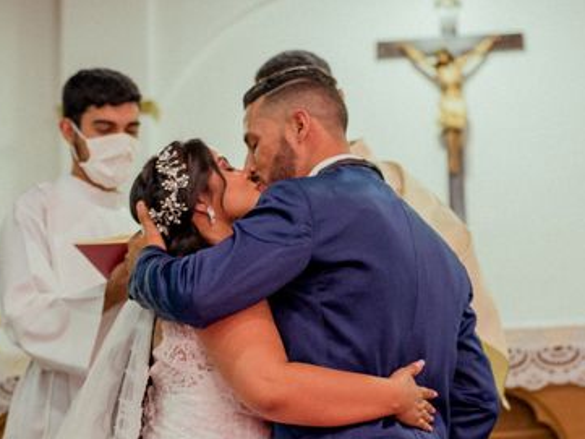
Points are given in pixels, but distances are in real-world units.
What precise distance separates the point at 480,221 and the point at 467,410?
5.39 m

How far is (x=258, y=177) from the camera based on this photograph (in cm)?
322

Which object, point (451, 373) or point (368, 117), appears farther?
point (368, 117)

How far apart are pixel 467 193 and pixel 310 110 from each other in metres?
5.63

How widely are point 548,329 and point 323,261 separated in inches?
98.6

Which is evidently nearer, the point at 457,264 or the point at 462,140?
the point at 457,264

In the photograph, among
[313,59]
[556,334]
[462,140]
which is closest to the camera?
[313,59]

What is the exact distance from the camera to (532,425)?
529 cm

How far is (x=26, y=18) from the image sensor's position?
927 cm

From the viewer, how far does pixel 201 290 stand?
284 centimetres

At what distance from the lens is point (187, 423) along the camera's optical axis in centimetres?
313

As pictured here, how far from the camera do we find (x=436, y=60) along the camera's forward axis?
8713 mm

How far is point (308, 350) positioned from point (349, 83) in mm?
6060

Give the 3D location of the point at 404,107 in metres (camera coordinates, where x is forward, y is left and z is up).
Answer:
(8.83, -0.69, 0.69)

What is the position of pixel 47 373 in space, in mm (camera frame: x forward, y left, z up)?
(4399, 757, -476)

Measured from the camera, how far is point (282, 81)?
10.5 feet

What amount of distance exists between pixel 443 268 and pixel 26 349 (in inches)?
64.2

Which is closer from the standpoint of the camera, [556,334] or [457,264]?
[457,264]

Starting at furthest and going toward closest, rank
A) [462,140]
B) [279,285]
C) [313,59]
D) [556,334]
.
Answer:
[462,140]
[556,334]
[313,59]
[279,285]

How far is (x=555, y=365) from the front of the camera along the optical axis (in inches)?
205

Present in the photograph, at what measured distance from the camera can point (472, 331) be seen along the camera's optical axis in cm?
334

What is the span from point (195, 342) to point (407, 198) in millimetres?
1343

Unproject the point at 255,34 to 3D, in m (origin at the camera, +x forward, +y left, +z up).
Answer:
(9.04, 0.24, 1.17)
